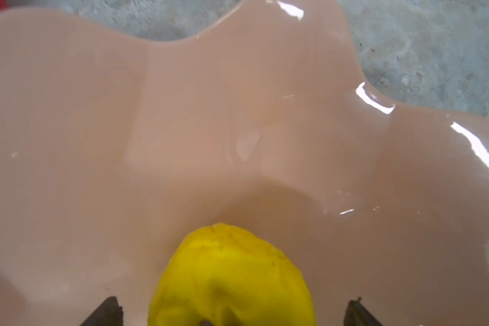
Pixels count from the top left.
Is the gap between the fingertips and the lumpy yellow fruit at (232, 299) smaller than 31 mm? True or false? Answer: True
